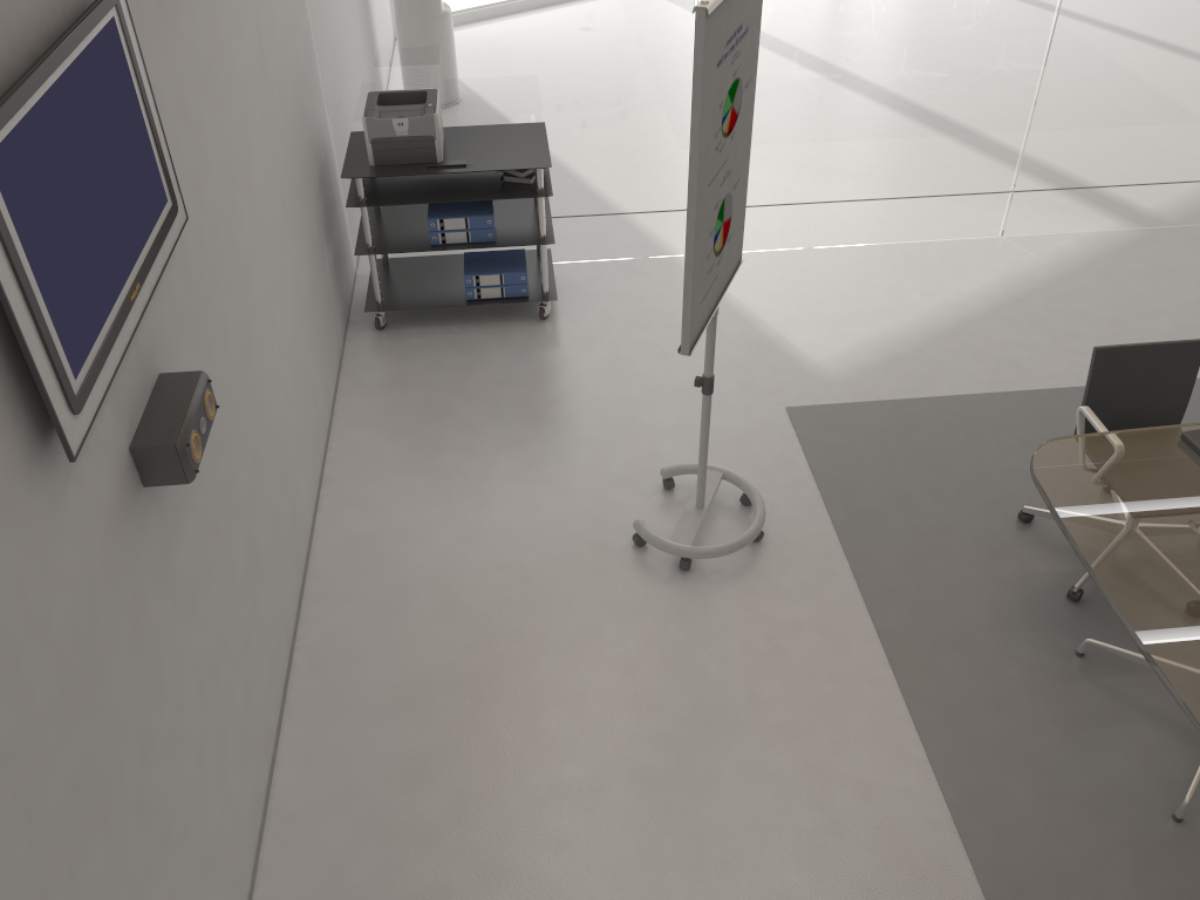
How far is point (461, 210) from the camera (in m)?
5.152
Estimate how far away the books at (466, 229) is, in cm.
523.4
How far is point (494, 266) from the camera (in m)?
5.349
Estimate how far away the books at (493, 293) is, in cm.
543.2
